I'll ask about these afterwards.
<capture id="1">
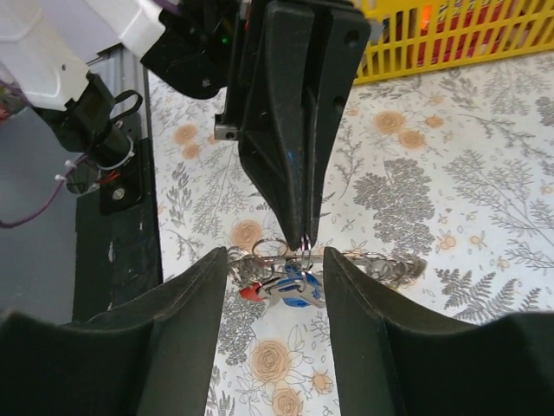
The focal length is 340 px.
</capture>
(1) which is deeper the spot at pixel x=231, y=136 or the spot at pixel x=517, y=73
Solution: spot at pixel x=517, y=73
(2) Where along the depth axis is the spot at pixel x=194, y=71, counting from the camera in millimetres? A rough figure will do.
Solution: 284
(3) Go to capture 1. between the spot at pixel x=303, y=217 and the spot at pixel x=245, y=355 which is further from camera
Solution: spot at pixel x=245, y=355
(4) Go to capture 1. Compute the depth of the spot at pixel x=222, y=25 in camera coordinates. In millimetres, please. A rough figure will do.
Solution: 255
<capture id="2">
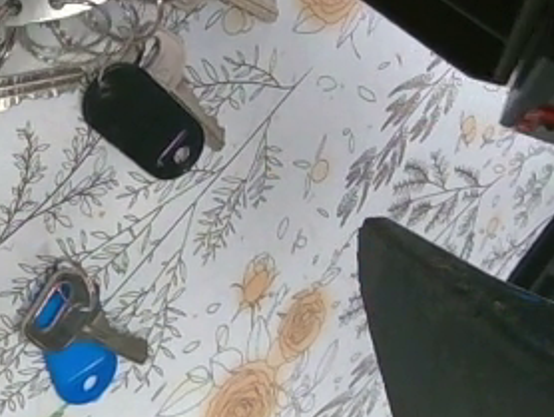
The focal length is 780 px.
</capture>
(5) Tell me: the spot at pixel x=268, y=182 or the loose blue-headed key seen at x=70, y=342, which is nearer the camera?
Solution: loose blue-headed key seen at x=70, y=342
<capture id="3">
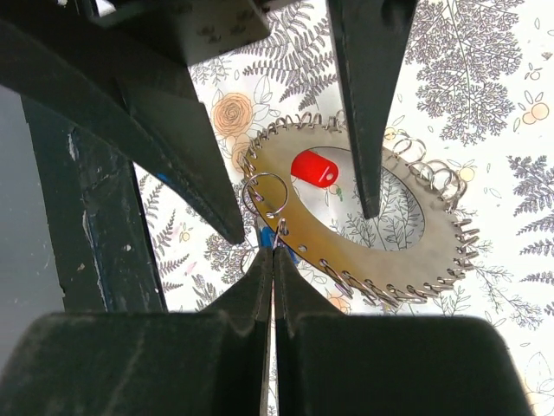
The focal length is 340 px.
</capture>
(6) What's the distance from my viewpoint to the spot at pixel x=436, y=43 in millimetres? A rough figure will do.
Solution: 248
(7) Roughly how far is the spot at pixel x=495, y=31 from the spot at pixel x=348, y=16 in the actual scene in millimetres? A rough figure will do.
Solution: 225
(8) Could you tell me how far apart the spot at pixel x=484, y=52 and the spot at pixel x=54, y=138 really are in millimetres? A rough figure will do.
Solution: 417
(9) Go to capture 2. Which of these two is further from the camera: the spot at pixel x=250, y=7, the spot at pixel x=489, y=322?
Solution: spot at pixel x=250, y=7
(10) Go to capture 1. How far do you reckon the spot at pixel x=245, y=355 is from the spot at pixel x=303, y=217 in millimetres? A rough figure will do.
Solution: 226
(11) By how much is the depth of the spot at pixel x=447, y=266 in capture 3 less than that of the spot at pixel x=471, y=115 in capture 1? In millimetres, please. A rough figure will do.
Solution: 242
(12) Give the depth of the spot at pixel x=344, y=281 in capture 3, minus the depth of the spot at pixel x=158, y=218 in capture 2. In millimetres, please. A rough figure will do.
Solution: -97
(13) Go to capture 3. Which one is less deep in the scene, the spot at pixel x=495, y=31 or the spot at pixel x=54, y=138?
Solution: spot at pixel x=495, y=31
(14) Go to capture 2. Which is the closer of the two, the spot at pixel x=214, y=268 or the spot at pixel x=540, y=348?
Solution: spot at pixel x=540, y=348
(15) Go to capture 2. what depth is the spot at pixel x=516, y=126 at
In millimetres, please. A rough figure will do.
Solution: 170
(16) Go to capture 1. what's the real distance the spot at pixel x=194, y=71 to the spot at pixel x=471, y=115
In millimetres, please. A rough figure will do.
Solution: 341
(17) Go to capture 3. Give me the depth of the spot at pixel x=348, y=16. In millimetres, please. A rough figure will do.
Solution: 76
